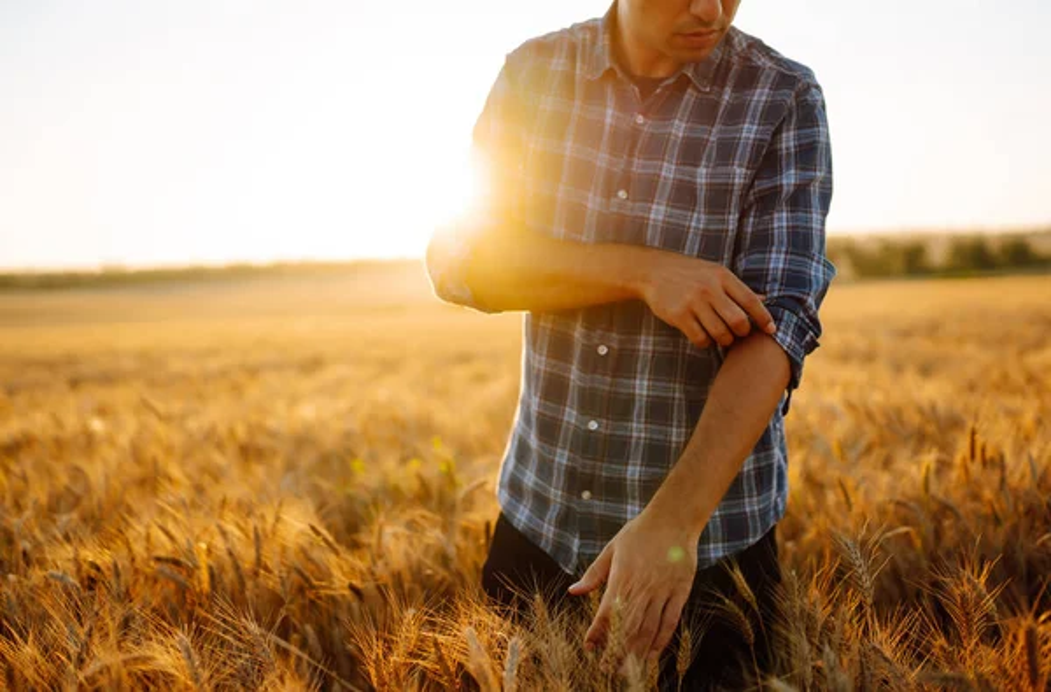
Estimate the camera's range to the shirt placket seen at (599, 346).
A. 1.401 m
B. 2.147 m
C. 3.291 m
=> A
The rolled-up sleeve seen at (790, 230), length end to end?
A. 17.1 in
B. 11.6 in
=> A
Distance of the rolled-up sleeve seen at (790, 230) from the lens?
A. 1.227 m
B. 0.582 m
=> A
